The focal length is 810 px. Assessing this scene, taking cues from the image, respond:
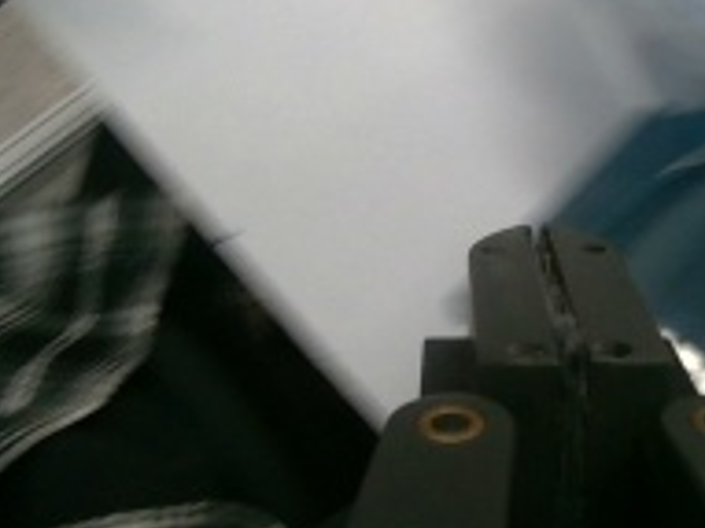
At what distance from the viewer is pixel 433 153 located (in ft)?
0.77

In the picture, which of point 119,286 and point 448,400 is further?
point 119,286

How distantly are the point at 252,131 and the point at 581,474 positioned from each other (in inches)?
8.03

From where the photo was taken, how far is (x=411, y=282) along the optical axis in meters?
0.22

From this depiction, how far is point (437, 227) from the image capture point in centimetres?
22.2

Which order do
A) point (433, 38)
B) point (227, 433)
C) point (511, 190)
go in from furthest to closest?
point (227, 433) > point (433, 38) > point (511, 190)

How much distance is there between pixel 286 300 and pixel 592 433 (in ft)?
0.51

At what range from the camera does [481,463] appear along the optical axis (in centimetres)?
6.5

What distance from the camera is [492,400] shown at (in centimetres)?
7.9

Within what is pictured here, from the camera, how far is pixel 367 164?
24.1 cm

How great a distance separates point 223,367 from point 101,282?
0.276ft

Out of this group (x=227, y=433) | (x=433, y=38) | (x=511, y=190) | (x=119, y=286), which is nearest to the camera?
(x=511, y=190)

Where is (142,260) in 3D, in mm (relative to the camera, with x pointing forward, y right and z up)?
(359, -88, 2)

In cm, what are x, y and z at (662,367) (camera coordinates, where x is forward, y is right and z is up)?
(7.5, 3.0, -1.0)

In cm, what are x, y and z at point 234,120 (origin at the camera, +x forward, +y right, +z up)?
(26.8, -3.7, 4.7)

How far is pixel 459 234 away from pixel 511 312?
0.13m

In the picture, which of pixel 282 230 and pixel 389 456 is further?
pixel 282 230

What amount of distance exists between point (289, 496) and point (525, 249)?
7.39 inches

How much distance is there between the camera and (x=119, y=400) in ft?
1.04

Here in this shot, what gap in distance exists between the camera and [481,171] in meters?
0.23

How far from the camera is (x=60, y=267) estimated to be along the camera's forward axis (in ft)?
1.27

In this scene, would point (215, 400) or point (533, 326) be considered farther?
point (215, 400)

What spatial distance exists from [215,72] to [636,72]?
141mm
